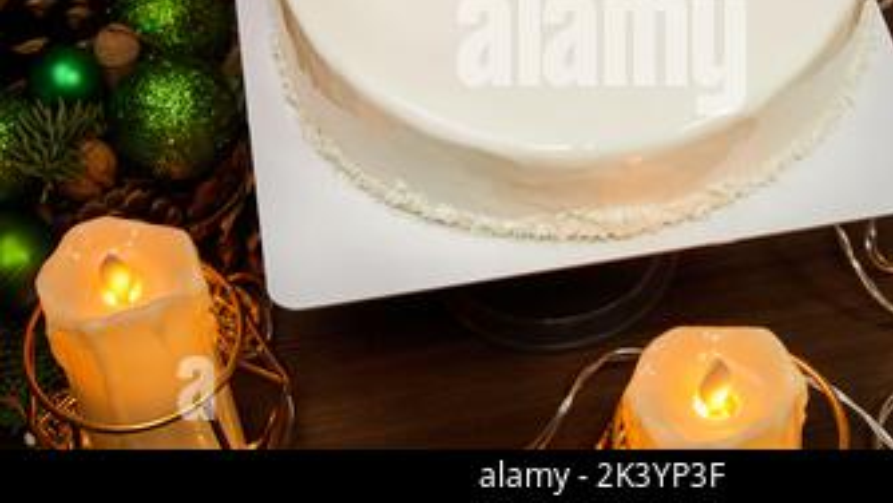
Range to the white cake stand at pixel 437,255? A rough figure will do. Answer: 38 inches
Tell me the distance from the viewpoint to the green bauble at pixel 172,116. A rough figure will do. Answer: 42 inches
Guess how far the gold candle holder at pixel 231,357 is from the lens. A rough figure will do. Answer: 40 inches
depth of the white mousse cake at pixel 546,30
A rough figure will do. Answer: 38 inches
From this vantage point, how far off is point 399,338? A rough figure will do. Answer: 44 inches
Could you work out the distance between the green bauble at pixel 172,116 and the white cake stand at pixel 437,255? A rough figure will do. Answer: 6 inches
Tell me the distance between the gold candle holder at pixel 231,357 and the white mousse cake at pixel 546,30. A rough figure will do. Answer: 7 inches
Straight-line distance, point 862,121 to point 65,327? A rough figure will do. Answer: 12 inches
